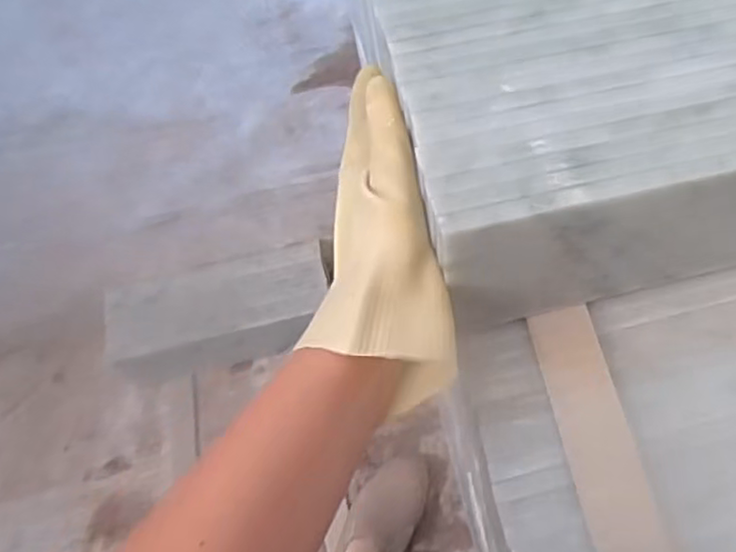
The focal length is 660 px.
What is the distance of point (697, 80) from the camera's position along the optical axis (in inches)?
12.40

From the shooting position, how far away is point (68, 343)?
1.11 meters

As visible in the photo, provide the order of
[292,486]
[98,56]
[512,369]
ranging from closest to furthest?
[292,486] < [512,369] < [98,56]

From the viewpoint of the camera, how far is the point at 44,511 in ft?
3.34

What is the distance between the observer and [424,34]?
1.131 feet

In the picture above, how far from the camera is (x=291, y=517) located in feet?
0.99

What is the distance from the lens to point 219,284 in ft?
3.26

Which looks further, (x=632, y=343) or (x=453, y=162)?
(x=632, y=343)

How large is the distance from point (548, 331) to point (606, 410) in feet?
0.17

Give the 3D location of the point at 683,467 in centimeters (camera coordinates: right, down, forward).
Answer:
(16.3, 9.8, 34.0)

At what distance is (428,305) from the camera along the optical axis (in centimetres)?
32.8

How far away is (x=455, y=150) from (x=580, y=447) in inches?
6.70

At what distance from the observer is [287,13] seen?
662 millimetres

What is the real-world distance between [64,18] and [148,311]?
0.46 meters

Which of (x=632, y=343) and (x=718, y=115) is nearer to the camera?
(x=718, y=115)

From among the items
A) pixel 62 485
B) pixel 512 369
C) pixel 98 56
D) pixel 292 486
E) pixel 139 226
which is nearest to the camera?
pixel 292 486

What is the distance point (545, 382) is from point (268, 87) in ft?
1.69

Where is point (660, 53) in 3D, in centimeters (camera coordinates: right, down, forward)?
(15.5, -11.7, 32.2)

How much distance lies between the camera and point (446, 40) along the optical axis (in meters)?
0.34

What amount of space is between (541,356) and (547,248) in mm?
76

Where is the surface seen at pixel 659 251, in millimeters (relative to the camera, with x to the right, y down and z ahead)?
(158, -13, 342)

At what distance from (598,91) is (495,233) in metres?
0.10

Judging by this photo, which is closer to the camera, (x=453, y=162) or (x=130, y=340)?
(x=453, y=162)
